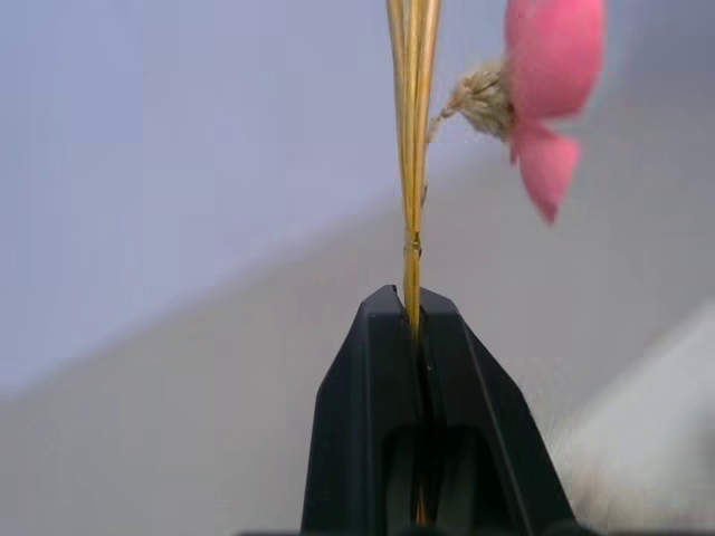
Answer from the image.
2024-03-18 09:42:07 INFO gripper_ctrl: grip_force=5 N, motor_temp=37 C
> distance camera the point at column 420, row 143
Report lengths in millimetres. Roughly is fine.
75 mm
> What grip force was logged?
5 N
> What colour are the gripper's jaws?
black
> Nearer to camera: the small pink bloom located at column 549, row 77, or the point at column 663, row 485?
The small pink bloom located at column 549, row 77
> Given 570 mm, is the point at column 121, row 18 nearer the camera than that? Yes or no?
Yes
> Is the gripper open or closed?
closed on the stems
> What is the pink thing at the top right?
a flower
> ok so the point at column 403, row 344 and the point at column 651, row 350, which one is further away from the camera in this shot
The point at column 651, row 350
